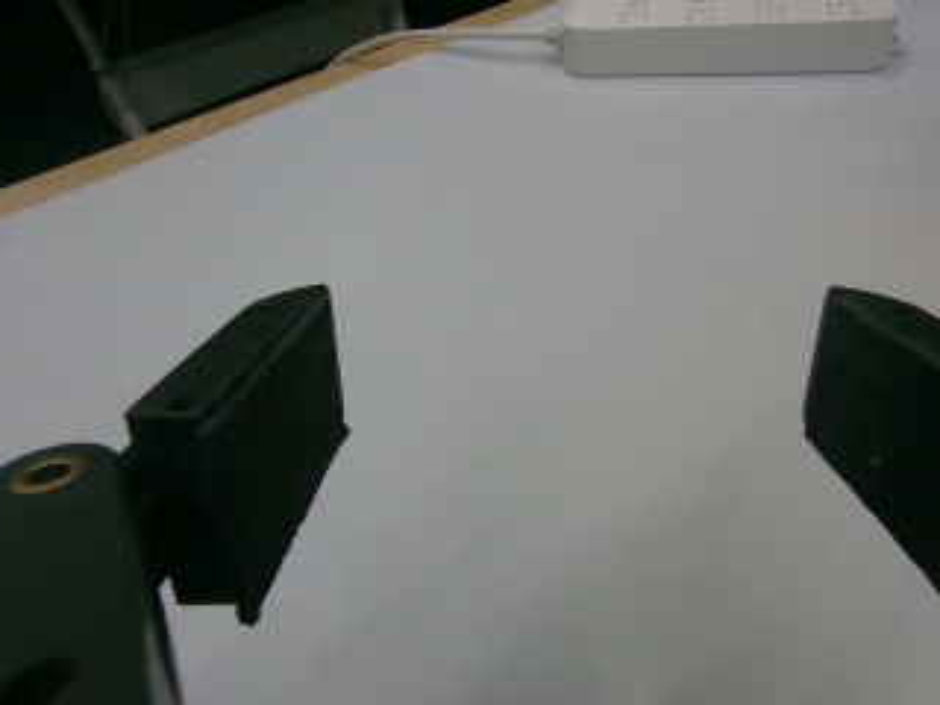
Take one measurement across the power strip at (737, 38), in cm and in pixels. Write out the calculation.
True span ≈ 20.0 cm
Opposite edges: (562, 38), (894, 38)
Apparent span = 894 - 562 = 332 px
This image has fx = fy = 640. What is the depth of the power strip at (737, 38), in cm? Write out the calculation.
Depth = focal length · true span / apparent span = 640 · 20.0 / 332 = 38.6 cm
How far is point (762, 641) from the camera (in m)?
0.161
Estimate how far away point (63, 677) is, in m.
0.048
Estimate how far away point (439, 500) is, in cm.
20.2
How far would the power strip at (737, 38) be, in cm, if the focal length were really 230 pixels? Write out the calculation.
Depth = focal length · true span / apparent span = 230 · 20.0 / 332 = 13.9 cm
